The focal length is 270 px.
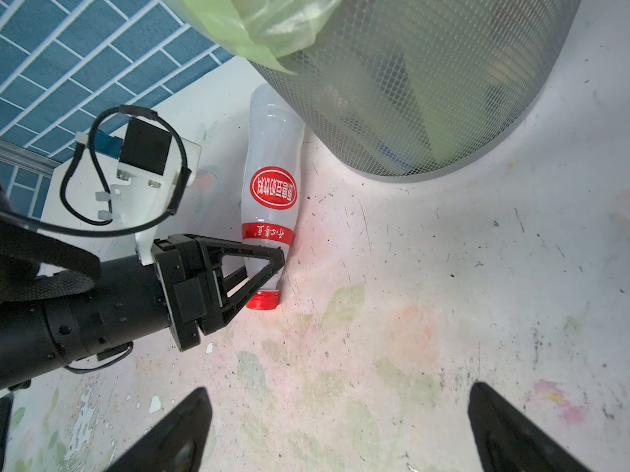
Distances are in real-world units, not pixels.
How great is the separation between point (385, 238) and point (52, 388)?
567 mm

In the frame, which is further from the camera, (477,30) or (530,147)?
(530,147)

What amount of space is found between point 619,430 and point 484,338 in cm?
7.9

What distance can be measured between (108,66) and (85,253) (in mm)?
484

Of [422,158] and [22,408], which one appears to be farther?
[22,408]

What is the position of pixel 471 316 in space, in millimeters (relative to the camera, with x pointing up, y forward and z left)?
(-56, 186, -117)

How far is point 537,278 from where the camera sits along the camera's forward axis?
17.2cm

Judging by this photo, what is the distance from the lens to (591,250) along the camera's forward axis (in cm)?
16.1

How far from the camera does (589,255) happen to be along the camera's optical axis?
0.529 feet

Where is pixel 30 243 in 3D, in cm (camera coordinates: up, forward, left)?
(-0.4, 13.9, 13.5)

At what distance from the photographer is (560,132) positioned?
0.188m

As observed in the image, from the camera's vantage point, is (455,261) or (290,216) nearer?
(455,261)

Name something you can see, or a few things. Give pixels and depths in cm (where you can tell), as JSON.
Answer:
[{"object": "grey mesh bin", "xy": [423, 102]}, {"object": "red cap", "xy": [264, 300], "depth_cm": 25.0}, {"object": "bench", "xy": [443, 286], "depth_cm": 20.1}, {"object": "white bottle", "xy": [271, 192], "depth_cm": 24.9}, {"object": "milky bottle", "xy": [271, 163], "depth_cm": 25.1}]

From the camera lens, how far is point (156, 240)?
203mm

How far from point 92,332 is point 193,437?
12.8cm

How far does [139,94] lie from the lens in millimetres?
550

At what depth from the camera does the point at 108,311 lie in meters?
0.172

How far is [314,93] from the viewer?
0.521ft
